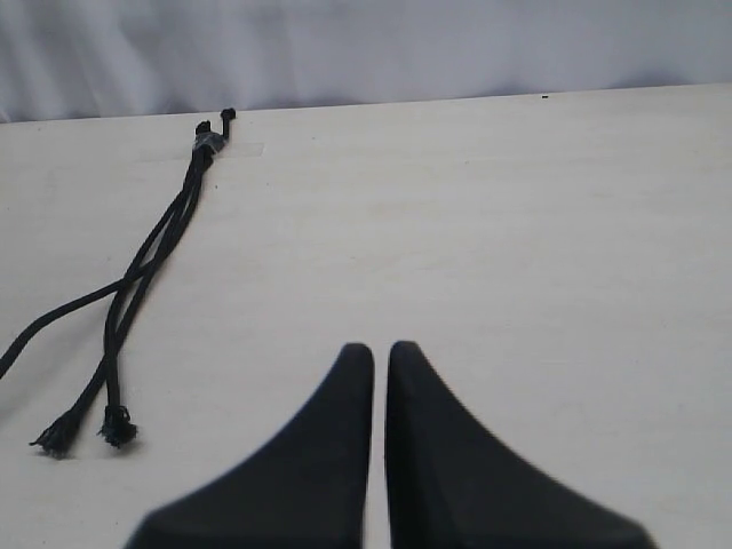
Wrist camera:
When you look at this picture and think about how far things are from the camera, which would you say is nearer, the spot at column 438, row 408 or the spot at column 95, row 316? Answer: The spot at column 438, row 408
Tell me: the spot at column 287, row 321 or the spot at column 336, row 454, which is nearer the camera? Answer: The spot at column 336, row 454
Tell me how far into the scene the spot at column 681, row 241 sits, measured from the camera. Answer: About 17.1 inches
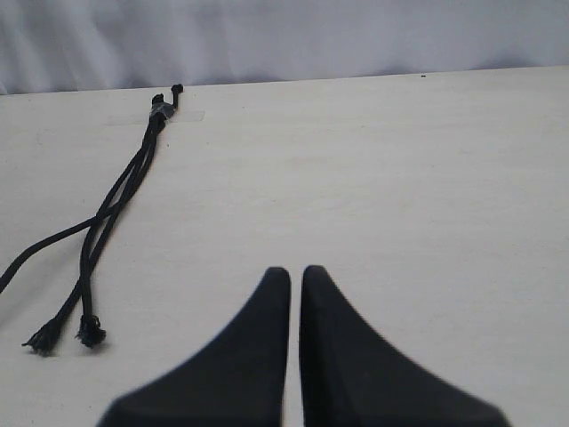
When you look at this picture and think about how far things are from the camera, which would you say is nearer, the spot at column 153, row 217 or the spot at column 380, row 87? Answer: The spot at column 153, row 217
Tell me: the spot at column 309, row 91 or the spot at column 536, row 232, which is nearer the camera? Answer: The spot at column 536, row 232
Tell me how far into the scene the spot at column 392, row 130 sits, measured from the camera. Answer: About 21.6 inches
